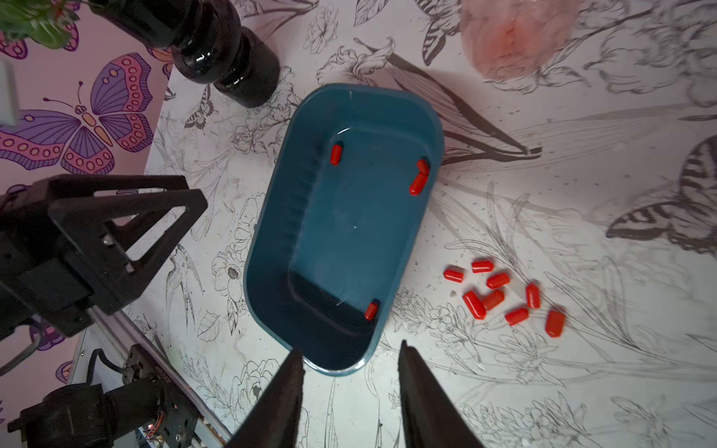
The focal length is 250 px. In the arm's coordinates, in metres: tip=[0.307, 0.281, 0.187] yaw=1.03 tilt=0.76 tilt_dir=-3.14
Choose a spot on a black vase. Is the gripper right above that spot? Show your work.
Black vase: at (220, 55)
Spot straight below the gripper: (431, 302)
Offset right in the image: about -0.221 m
Offset up in the image: about 0.267 m
Image right, in the arm's axes = (cos(yaw), sin(yaw)) = (cos(1.03), sin(1.03)) = (0.515, 0.857)
Image up, in the arm's axes = (-sin(yaw), cos(yaw)) = (-0.857, 0.515)
Move = offset right * image right + offset up * image up = -0.221 * (0.515, 0.857) + 0.267 * (-0.857, 0.515) = (-0.343, -0.052) m
Target = tip + move = (0.307, 0.281) + (-0.343, -0.052) = (-0.036, 0.229) m
Length of the move = sqrt((-0.343)^2 + (-0.052)^2) = 0.347 m
Lined up (within 0.02 m)? 0.347 >= 0.02, so no
